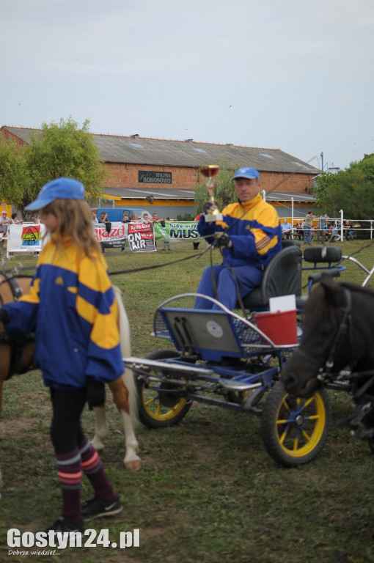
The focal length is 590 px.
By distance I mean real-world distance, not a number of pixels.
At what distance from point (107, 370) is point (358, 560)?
161 centimetres

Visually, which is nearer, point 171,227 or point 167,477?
point 167,477

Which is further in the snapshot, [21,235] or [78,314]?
[21,235]

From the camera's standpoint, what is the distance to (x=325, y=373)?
2.68 meters

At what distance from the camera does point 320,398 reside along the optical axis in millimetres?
4316

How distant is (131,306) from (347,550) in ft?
24.2

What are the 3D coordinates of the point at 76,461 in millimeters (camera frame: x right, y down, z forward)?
(-575, 938, 3088)

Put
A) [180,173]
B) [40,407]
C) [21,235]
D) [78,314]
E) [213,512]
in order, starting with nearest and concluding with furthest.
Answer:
[78,314] < [213,512] < [40,407] < [21,235] < [180,173]

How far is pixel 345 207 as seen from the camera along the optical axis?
32938 millimetres

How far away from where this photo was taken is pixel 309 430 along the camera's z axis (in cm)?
482

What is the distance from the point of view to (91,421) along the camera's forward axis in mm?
4938

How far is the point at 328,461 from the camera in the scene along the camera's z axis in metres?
4.27

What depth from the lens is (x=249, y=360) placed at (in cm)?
530

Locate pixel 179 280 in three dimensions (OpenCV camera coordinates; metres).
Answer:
(-0.18, -0.03, 13.74)

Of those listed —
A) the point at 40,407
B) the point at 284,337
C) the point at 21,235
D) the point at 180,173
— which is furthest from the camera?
the point at 180,173

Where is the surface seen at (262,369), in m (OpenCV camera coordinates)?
(0.61, 0.71, 4.77)

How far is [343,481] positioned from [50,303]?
2276 millimetres

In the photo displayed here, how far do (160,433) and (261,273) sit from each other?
152 centimetres

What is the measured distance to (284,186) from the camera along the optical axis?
55.9 m

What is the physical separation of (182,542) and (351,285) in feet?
5.40

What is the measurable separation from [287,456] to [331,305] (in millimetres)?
1844

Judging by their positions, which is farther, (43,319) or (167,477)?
(167,477)

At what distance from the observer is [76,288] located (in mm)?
2963
